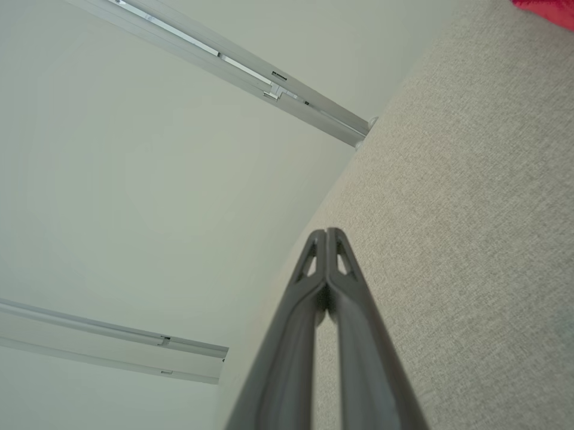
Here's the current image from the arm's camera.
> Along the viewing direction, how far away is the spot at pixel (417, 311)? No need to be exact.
Around 19 centimeters.
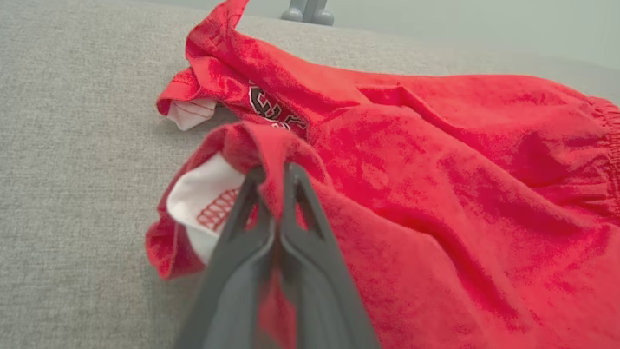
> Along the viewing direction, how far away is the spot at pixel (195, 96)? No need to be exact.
Around 22 centimeters.
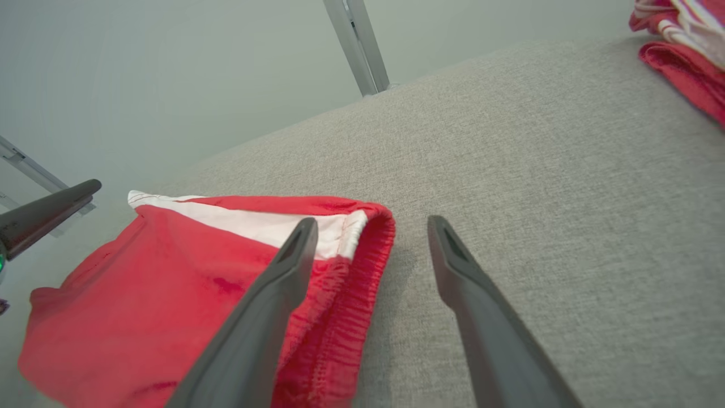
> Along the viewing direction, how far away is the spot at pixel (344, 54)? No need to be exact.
Around 59 centimeters.
